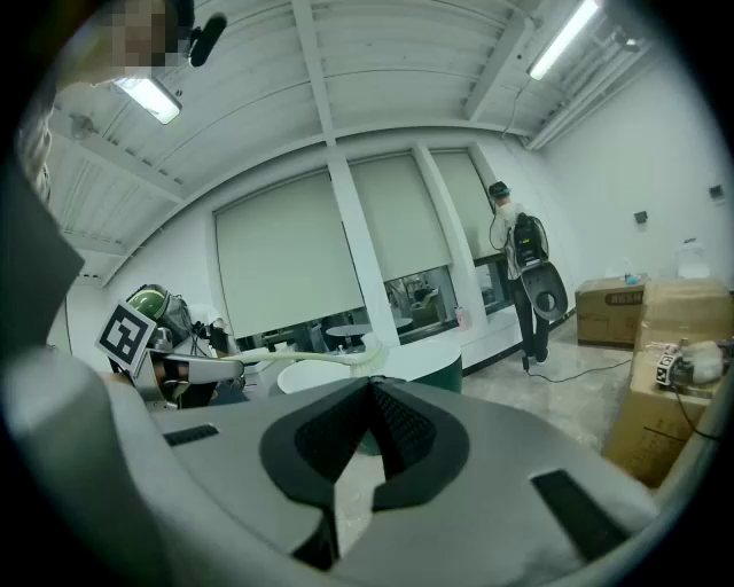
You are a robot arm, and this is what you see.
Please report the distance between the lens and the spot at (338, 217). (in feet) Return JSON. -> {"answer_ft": 6}
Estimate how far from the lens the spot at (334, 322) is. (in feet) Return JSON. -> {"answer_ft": 7}
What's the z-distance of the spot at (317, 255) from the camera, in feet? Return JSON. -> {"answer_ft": 6}
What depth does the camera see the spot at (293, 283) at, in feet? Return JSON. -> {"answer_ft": 6}
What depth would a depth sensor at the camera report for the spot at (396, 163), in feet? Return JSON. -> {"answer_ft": 6}
